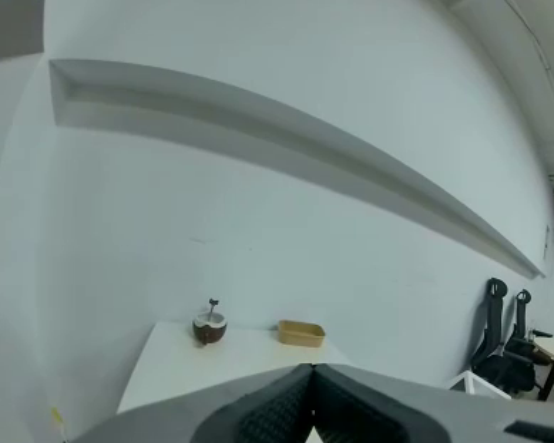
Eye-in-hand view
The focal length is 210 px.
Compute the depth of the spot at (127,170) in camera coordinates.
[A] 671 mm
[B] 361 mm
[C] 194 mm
A

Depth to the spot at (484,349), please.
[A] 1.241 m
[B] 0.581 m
A

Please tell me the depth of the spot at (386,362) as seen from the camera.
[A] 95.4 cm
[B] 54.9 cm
A

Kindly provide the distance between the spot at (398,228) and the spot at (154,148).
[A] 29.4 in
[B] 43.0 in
B

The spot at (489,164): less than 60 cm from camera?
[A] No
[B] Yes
A

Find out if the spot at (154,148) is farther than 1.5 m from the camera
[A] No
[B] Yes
A

